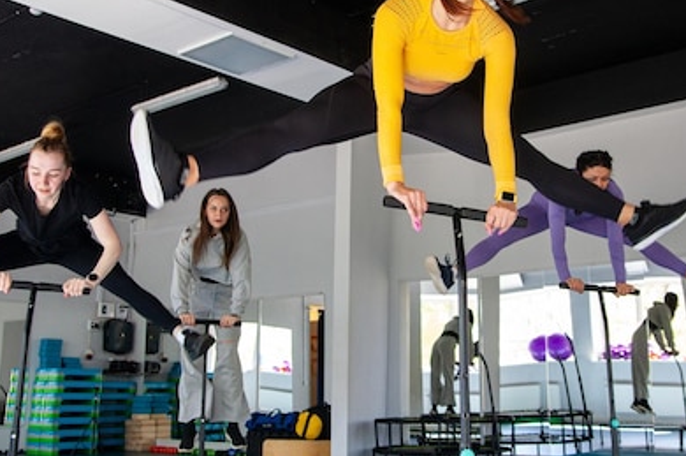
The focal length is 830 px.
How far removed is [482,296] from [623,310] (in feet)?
4.61

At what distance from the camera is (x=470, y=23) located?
2472mm

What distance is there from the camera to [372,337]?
802 centimetres

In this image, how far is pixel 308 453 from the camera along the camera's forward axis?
8.05m

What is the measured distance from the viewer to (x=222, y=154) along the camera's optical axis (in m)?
2.64

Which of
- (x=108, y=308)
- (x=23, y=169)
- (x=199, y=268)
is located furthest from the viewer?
(x=108, y=308)

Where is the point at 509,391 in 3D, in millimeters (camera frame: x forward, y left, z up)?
(7758, -1557, -1529)

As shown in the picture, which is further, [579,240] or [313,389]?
[313,389]

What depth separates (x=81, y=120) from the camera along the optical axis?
360 inches

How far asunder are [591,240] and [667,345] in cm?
110

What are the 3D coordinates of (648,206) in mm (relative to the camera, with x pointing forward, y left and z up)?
(3163, -1193, 81)

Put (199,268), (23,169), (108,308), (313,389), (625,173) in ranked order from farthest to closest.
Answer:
(108,308)
(313,389)
(625,173)
(199,268)
(23,169)

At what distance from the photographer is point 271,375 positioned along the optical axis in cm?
979

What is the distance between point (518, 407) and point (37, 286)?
5288 millimetres

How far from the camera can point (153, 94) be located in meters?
8.32

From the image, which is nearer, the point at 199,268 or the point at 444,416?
the point at 199,268

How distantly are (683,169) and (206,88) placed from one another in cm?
429

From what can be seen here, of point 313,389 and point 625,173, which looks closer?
point 625,173

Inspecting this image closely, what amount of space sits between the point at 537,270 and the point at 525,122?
4.70ft

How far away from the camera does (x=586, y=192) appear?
9.50 feet

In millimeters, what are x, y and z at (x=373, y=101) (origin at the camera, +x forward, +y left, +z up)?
(2663, -100, 408)

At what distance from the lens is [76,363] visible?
11611 mm

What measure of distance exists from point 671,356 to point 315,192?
4.39m
